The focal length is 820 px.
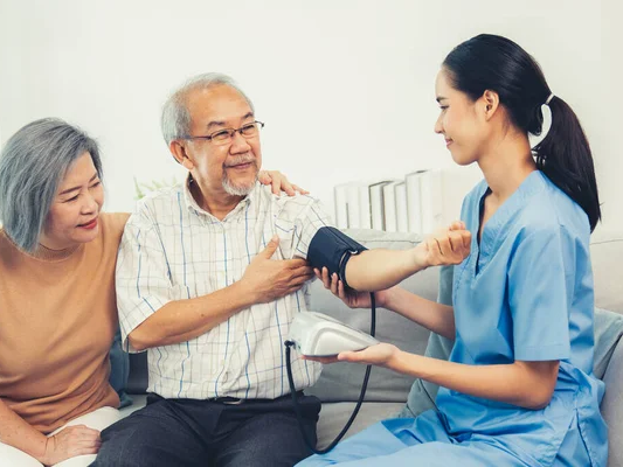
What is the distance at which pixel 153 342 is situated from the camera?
179cm

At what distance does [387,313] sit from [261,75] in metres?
1.84

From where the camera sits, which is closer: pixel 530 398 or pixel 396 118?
pixel 530 398

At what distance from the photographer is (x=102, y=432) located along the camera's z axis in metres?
1.80

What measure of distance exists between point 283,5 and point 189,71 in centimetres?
54

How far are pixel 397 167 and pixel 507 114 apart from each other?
1.93m

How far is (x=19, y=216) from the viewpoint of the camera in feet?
5.70

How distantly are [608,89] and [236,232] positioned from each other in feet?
6.17

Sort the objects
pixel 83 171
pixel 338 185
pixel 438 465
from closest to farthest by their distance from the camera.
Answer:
pixel 438 465 < pixel 83 171 < pixel 338 185

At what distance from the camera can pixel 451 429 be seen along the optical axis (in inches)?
63.0

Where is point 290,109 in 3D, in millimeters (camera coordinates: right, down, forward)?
(-93, -550, 3608)

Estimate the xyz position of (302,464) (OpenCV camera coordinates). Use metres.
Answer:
(-0.02, 0.44, 1.57)

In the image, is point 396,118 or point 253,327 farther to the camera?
point 396,118

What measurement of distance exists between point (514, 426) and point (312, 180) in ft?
7.39

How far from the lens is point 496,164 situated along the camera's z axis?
1561mm

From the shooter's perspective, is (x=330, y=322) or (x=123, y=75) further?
(x=123, y=75)

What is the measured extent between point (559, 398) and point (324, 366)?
79cm

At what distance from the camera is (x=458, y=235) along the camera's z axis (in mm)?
1412

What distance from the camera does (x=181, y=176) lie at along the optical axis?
3917mm

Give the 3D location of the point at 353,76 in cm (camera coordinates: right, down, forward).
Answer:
(18, -67, 348)

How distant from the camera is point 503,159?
155cm

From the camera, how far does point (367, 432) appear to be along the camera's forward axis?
5.41 ft

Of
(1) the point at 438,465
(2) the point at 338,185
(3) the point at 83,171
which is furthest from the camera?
(2) the point at 338,185
